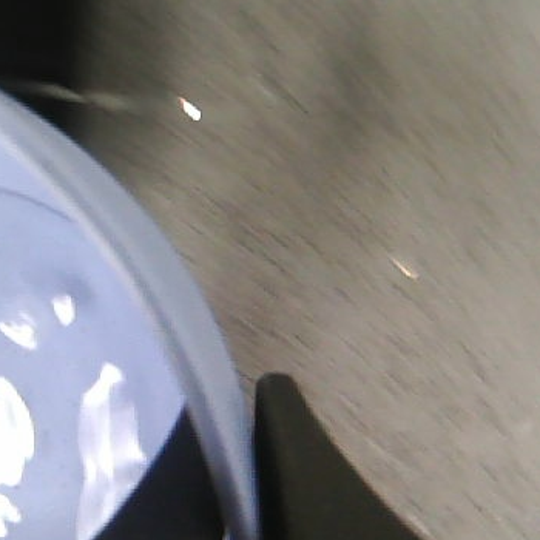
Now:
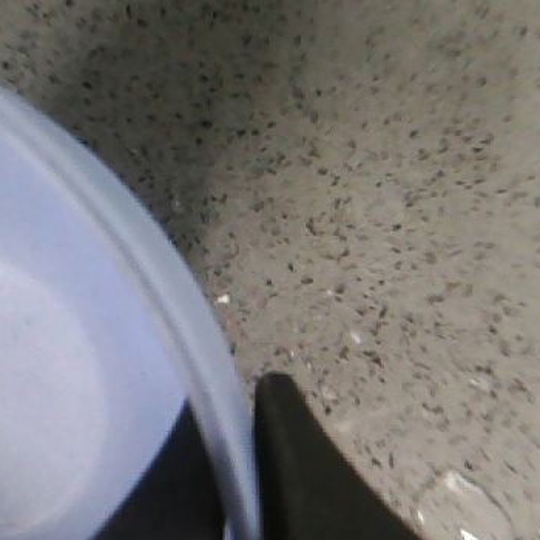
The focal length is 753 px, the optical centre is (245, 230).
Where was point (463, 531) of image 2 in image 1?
out of view
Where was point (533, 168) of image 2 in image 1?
out of view
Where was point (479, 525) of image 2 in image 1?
out of view
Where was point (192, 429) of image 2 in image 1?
on the gripper
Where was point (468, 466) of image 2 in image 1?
out of view
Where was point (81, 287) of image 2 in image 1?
out of view
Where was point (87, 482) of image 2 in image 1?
out of view
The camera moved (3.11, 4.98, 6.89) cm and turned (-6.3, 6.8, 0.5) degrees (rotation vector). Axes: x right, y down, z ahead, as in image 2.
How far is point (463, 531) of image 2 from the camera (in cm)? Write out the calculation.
Same point in image 1: out of view, so can't triangulate
Estimated depth ≈ 19.6 cm
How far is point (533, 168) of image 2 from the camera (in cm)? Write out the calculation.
Same point in image 1: out of view, so can't triangulate
Estimated depth ≈ 19.5 cm
